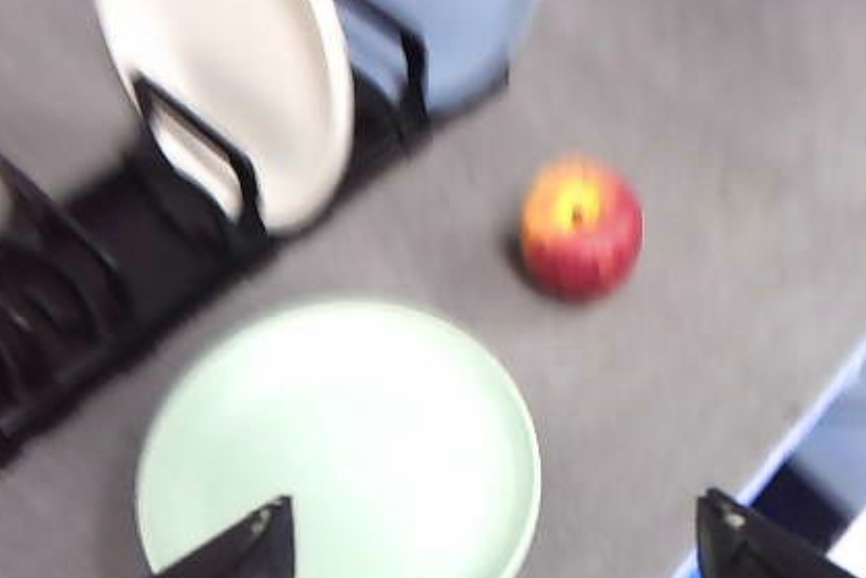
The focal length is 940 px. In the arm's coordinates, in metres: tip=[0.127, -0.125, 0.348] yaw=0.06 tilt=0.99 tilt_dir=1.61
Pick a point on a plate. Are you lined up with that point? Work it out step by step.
Plate: at (340, 481)
Where the gripper would land if lowered vertically: below the image
Gap right in the image ≈ -0.075 m
Gap up in the image ≈ 0.175 m
Image right, in the arm's axes = (cos(yaw), sin(yaw)) = (cos(0.06), sin(0.06)) = (0.998, 0.060)
Image up, in the arm's axes = (-sin(yaw), cos(yaw)) = (-0.060, 0.998)
Move = gap right × image right + gap up × image up = -0.075 × (0.998, 0.060) + 0.175 × (-0.060, 0.998) = (-0.085, 0.170) m
Goal = tip + move = (0.127, -0.125) + (-0.085, 0.170) = (0.042, 0.045) m
Distance to move = √((-0.085)² + 0.170²) = 0.190 m
Lined up (within 0.02 m)? 0.190 ≥ 0.02, so no
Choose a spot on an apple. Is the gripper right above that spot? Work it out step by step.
Apple: at (581, 228)
Where the gripper would land if lowered vertically: below the image
Gap right in the image ≈ 0.053 m
Gap up in the image ≈ 0.302 m
Image right, in the arm's axes = (cos(yaw), sin(yaw)) = (cos(0.06), sin(0.06)) = (0.998, 0.060)
Image up, in the arm's axes = (-sin(yaw), cos(yaw)) = (-0.060, 0.998)
Move = gap right × image right + gap up × image up = 0.053 × (0.998, 0.060) + 0.302 × (-0.060, 0.998) = (0.035, 0.305) m
Goal = tip + move = (0.127, -0.125) + (0.035, 0.305) = (0.162, 0.180) m
Distance to move = √(0.035² + 0.305²) = 0.307 m
Lined up (within 0.02 m)? 0.307 ≥ 0.02, so no
